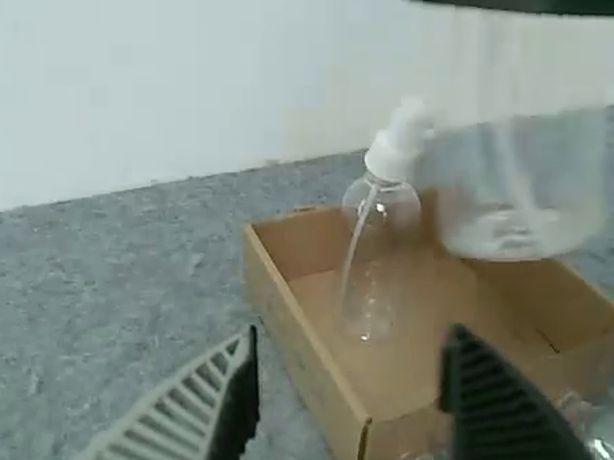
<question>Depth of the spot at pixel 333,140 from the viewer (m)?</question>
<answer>0.545m</answer>
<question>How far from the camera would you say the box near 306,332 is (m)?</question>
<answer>0.282m</answer>
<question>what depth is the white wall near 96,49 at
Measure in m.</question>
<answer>0.426m</answer>
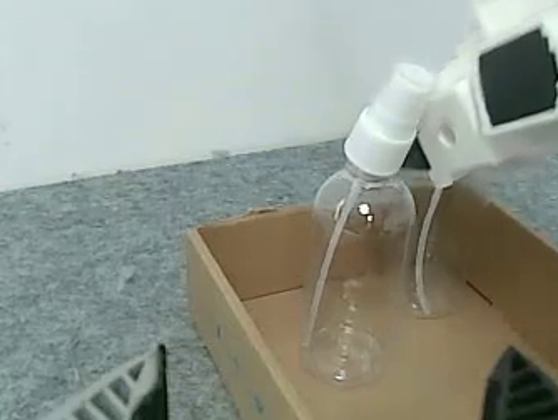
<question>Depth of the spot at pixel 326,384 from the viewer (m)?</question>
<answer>0.339m</answer>
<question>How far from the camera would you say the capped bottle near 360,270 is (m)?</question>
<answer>0.325m</answer>
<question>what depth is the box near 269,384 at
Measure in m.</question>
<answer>0.273m</answer>
